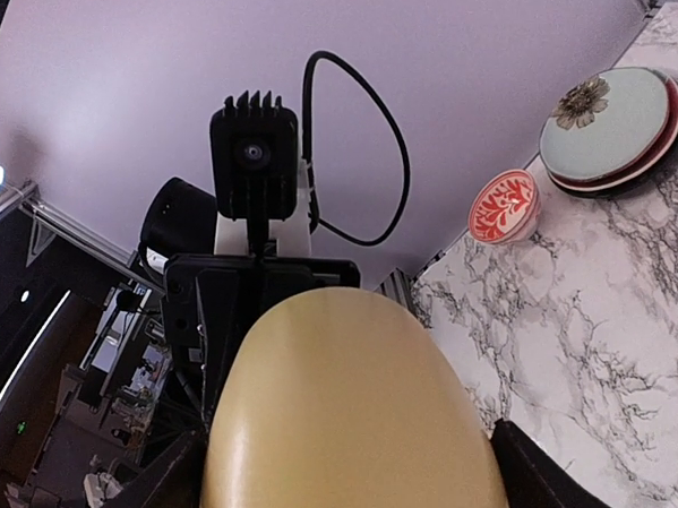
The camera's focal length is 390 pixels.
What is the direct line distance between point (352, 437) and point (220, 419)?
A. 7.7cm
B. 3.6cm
B.

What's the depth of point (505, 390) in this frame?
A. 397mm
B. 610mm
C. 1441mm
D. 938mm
A.

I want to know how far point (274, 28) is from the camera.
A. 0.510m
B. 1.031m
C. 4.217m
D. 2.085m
A.

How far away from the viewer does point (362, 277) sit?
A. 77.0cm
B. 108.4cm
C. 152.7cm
A.

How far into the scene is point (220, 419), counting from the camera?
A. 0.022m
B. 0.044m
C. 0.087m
C.

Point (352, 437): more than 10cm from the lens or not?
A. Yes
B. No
B.

